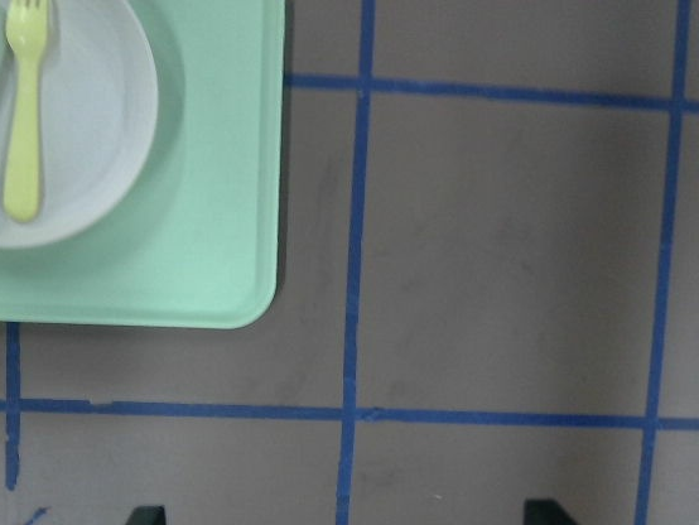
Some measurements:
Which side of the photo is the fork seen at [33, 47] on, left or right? left
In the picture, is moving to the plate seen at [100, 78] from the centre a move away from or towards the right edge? away from
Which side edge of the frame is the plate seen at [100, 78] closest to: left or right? left
